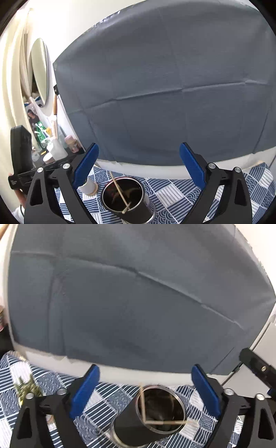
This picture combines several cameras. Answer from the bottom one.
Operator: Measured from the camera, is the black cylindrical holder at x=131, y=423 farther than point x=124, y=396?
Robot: no
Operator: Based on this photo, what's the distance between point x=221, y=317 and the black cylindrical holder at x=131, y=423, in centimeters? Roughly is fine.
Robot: about 42 cm
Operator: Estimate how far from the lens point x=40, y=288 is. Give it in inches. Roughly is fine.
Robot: about 9 in
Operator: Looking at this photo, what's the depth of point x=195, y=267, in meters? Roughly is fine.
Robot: about 0.26 m
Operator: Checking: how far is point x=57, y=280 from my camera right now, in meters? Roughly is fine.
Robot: about 0.23 m
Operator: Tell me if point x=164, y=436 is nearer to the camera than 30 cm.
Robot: yes
